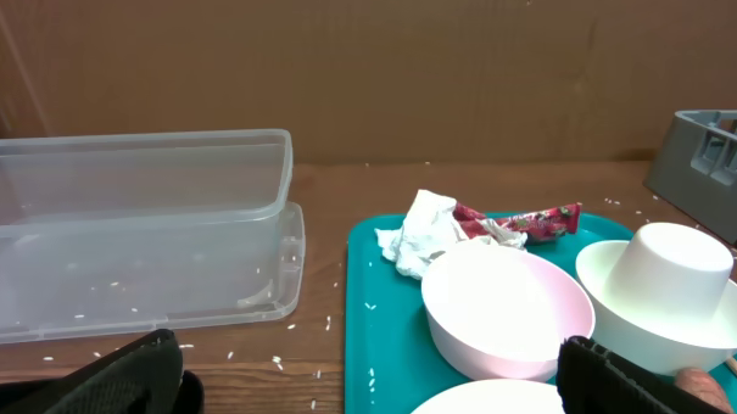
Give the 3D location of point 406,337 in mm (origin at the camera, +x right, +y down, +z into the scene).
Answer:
(30, 104, 311)

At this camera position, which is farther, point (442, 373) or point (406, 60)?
point (406, 60)

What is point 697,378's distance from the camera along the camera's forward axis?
9.75 inches

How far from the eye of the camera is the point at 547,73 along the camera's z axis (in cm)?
56.6

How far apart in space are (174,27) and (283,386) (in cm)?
47.7

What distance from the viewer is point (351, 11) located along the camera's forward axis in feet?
1.691

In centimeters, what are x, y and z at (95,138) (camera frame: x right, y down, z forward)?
(-28.5, -7.2, 41.4)

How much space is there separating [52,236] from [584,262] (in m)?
0.395

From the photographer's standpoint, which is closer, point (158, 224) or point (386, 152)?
point (158, 224)

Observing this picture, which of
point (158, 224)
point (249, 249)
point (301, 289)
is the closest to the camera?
point (158, 224)

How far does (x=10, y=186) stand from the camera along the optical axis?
1.395 feet

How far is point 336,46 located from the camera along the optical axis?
1.761 ft

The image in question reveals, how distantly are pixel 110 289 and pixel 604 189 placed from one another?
1.930 feet

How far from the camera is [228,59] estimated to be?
1.775ft

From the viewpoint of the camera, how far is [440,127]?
60.0 centimetres

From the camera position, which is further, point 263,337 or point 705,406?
point 263,337

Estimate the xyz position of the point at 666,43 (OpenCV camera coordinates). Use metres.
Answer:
(0.423, -0.232, 0.553)

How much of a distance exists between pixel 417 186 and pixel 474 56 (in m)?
0.198

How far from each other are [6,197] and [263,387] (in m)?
0.371

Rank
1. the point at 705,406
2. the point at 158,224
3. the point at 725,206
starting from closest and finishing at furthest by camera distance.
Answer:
the point at 705,406 → the point at 158,224 → the point at 725,206

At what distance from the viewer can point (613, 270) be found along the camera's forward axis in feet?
0.998

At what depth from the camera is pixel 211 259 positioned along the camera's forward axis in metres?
0.298

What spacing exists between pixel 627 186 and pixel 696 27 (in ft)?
0.785
